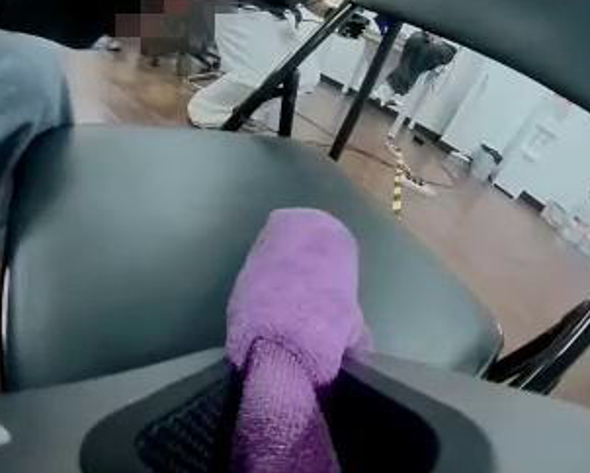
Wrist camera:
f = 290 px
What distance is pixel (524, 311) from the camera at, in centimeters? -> 107 cm
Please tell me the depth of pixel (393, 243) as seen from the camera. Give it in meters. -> 0.31 m
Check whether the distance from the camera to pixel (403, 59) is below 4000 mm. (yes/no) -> yes
